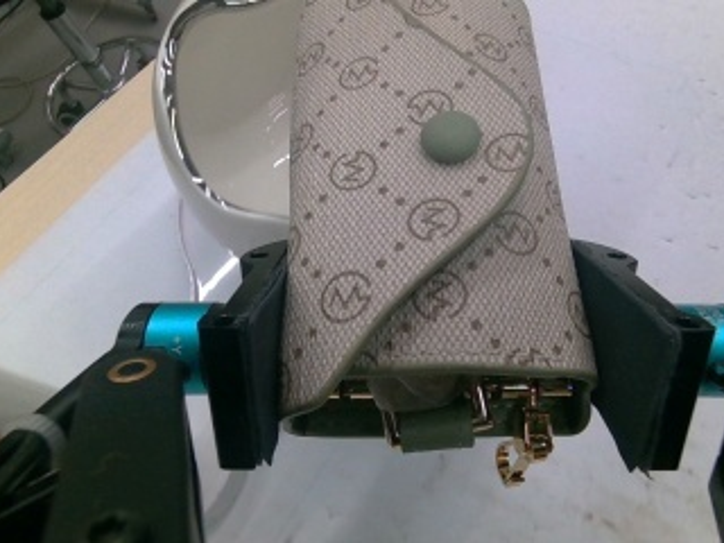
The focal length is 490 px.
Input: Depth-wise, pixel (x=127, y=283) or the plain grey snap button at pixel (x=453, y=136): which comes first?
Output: The plain grey snap button at pixel (x=453, y=136).
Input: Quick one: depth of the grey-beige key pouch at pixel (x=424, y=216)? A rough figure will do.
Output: 7 centimetres.
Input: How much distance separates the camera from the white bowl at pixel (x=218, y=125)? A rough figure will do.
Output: 20 centimetres.
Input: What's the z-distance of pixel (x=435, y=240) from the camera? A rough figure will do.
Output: 7 centimetres.
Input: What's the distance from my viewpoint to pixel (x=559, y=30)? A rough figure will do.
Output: 29 centimetres.
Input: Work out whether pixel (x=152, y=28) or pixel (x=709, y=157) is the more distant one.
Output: Pixel (x=152, y=28).
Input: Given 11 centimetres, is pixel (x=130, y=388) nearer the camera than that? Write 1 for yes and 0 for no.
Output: 1
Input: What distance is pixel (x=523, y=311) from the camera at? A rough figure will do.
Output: 7 centimetres.
